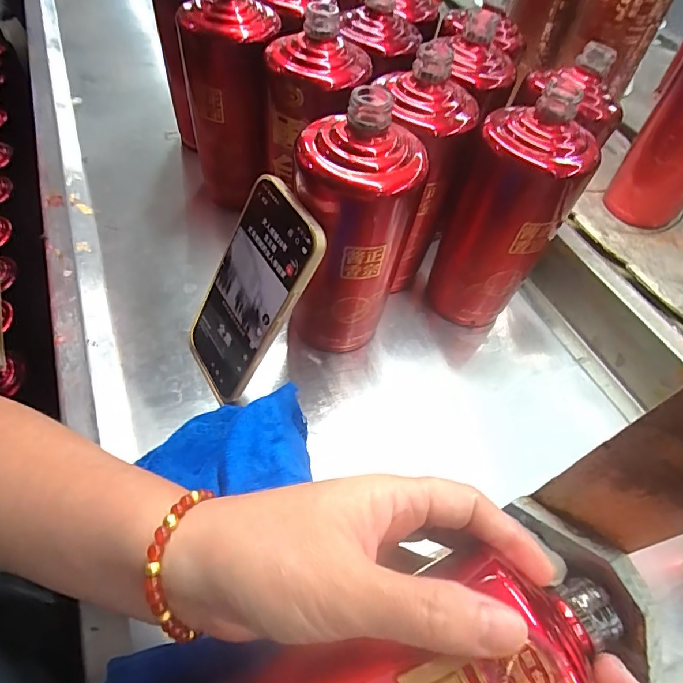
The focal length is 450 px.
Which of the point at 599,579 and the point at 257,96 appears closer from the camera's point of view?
the point at 599,579

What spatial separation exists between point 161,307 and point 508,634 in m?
0.35

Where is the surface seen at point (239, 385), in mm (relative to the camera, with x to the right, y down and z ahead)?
(-76, 33, 339)

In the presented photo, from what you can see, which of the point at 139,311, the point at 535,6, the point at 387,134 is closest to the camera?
the point at 387,134

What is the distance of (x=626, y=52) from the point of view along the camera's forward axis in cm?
44.9

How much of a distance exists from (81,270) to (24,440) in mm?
216

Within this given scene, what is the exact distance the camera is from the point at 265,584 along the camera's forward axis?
15.9 centimetres

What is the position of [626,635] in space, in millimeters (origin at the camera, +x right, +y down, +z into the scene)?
(117, 121, 185)

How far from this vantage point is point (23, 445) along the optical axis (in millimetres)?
233

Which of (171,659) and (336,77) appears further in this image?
(336,77)

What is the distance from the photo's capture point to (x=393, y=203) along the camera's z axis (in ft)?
0.88

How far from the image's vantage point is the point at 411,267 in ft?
1.36

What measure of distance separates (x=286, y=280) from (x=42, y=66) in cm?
53.3

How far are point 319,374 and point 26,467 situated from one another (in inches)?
8.33

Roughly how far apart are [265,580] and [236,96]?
0.36 metres

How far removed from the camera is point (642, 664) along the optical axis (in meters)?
0.18

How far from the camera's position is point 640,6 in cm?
41.6

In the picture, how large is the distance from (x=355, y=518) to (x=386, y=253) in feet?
0.59

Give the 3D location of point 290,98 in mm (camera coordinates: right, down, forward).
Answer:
(-37, -178, 331)

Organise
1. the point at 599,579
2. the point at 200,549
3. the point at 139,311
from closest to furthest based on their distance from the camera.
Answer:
1. the point at 200,549
2. the point at 599,579
3. the point at 139,311

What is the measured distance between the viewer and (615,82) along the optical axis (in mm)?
476

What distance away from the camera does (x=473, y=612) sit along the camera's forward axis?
152 millimetres

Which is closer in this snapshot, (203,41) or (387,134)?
(387,134)
